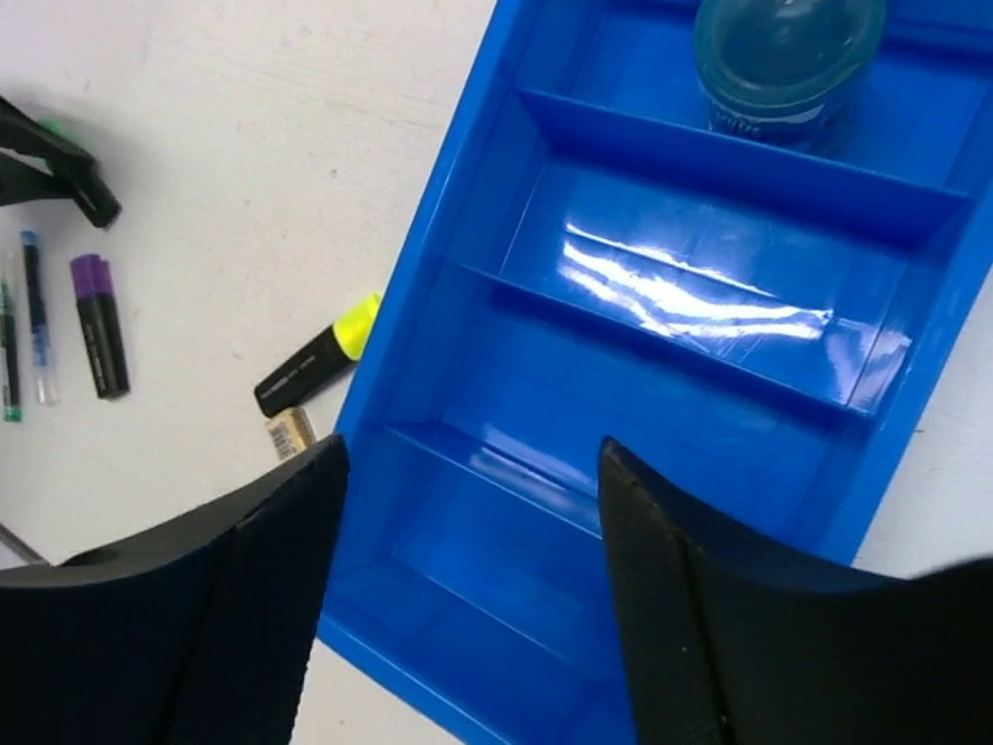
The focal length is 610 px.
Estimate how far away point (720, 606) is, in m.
0.07
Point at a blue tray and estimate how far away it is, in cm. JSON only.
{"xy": [742, 309], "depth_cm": 28.3}
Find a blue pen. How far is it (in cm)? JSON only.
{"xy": [42, 365], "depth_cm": 47.2}
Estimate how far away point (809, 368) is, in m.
0.27
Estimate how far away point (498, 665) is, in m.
0.28
